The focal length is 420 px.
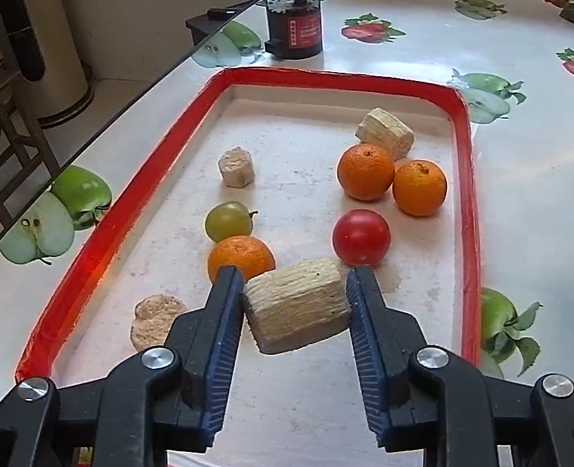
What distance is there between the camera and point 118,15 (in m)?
1.682

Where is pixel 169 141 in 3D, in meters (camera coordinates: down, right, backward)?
(-0.064, -0.084, -0.290)

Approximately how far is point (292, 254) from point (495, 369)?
0.432 feet

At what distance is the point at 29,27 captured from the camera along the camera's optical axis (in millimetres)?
1419

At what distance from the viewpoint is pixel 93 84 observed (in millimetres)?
1989

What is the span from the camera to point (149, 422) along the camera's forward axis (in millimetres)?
69

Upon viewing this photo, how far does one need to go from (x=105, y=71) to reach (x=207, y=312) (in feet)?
7.432

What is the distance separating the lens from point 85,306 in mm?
221

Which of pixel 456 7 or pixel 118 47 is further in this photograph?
pixel 118 47

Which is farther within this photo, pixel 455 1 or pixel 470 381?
pixel 455 1

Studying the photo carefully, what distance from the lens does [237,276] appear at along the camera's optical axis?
0.120 metres

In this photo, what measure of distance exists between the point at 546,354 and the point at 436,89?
0.219 m

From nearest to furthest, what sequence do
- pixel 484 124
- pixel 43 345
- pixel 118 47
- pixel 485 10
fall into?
pixel 43 345, pixel 484 124, pixel 485 10, pixel 118 47

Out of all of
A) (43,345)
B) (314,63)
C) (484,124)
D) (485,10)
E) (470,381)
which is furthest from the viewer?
(485,10)

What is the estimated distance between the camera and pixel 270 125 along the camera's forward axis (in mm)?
333

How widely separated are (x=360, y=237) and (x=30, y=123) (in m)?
1.528

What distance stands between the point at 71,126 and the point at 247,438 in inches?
76.55

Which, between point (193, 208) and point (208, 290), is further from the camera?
point (193, 208)

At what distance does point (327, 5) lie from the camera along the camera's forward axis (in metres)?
0.520

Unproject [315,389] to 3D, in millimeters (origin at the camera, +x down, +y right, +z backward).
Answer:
(76, 13, -194)

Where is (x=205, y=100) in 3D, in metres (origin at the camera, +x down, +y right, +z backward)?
(-0.107, -0.067, -0.329)

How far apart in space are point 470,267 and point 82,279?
210 mm

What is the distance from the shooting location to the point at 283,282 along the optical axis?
0.385 ft
